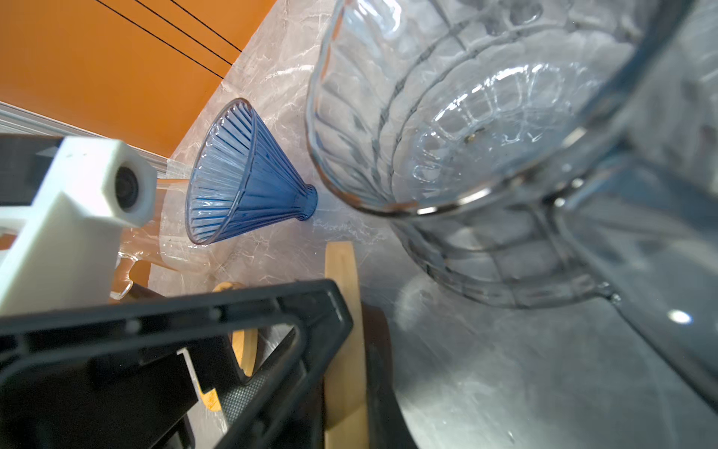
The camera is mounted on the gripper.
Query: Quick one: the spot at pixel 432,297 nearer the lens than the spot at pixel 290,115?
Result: Yes.
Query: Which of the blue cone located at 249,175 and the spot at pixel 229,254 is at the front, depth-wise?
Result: The blue cone located at 249,175, it seems.
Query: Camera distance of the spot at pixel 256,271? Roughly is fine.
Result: Maybe 26 centimetres.
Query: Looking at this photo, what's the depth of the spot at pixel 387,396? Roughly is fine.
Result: It's roughly 7 centimetres from the lens.
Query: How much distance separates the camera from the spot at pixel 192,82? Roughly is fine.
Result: The depth is 51 centimetres.
